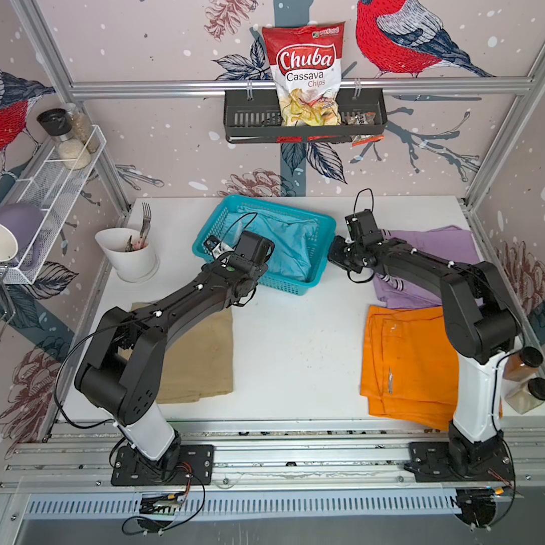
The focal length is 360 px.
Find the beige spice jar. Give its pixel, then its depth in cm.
(532, 395), 75.0 cm
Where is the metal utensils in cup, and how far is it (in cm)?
(141, 242), 102.0 cm
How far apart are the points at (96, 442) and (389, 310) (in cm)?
75.7
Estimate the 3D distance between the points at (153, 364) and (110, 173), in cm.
86.5
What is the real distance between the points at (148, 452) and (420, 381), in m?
0.590
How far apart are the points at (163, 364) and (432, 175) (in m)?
1.065
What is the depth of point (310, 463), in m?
0.763
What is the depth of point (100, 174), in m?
1.140
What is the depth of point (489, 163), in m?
1.127
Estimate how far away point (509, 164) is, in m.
1.098
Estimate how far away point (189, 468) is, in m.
0.741
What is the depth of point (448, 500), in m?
0.712
